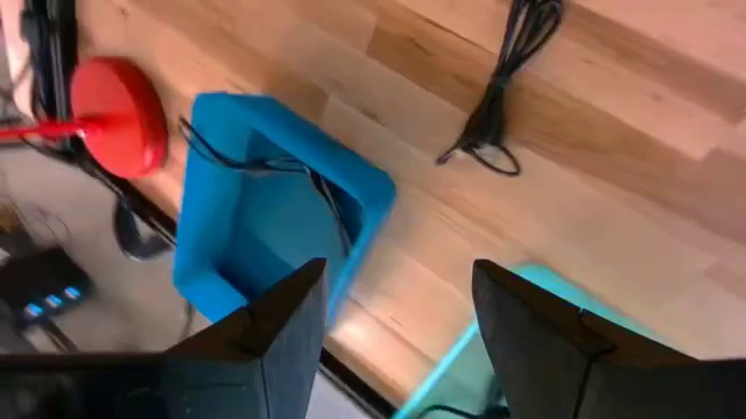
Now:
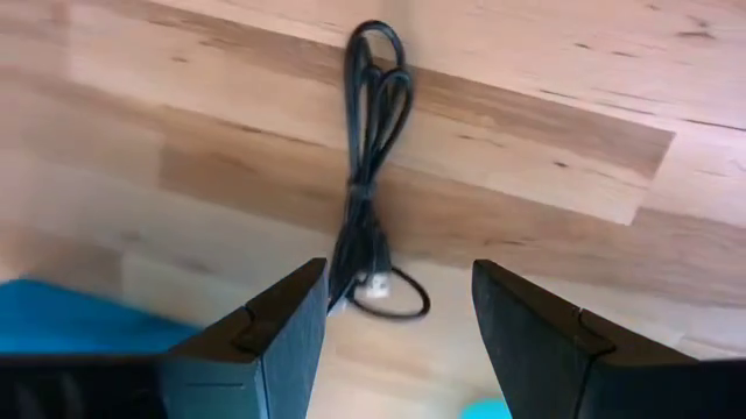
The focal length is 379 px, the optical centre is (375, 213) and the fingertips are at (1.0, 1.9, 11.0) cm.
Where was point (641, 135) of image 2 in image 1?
[737, 87]
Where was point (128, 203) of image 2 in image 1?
[343, 59]
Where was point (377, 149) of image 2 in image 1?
[520, 54]
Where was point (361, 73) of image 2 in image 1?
out of view
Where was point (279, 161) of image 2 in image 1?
[449, 52]
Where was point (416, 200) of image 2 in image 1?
[533, 101]
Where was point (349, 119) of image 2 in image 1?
[507, 31]
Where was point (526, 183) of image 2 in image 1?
[623, 107]
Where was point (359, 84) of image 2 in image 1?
[522, 5]
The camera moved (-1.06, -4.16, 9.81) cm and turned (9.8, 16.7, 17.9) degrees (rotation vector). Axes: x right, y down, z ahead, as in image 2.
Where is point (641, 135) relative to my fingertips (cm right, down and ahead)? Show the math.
In image 1: (737, 87)
Lens distortion: small
Without the rotation = (737, 87) rotated by (-9.8, -16.7, -17.9) degrees = (525, 104)
Disparity in x = 525 - 641 = -116 px
Pixels from centre = 525 - 375 = 150 px
Depth = (focal length * move right - pixels from centre * move ahead) / disparity = (379 * (-1.06) - 150 * 9.81) / (-116) = (-401.74 - 1471.5) / (-116) = -1873.24 / (-116) = 16.1 cm
Right of the camera: about 11.5 cm
Down from the camera: about -3.4 cm
From the fingertips = (right, down, depth) - fingertips = (11.5, -3.4, 16.1) - (1.0, 1.9, 11.0) = (10.5, -5.3, 5.1) cm
Is that point where the fingertips would close? no
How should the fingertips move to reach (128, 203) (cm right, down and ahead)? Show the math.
In image 1: (343, 59)
Lens distortion: small
Without the rotation = (343, 59) rotated by (-9.8, -16.7, -17.9) degrees = (193, 155)
Disparity in x = 193 - 128 = 65 px
Pixels from centre = 193 - 375 = -182 px
Depth = (focal length * move right - pixels from centre * move ahead) / disparity = (379 * (-1.06) - (-182) * 9.81) / 65 = (-401.74 - (-1785.42)) / 65 = 1383.68 / 65 = 21.3 cm
Right of the camera: about -14.0 cm
Down from the camera: about -0.6 cm
From the fingertips = (right, down, depth) - fingertips = (-14.0, -0.6, 21.3) - (1.0, 1.9, 11.0) = (-15.0, -2.5, 10.3) cm
Is that point where the fingertips would close? no
